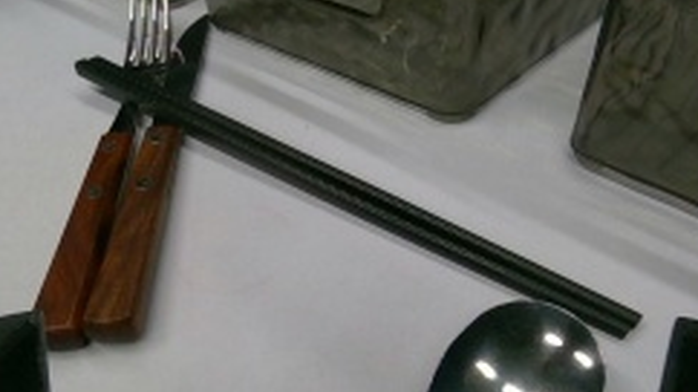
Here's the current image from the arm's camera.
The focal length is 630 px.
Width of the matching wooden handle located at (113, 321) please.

1.5 centimetres

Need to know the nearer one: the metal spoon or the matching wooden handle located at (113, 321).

The metal spoon

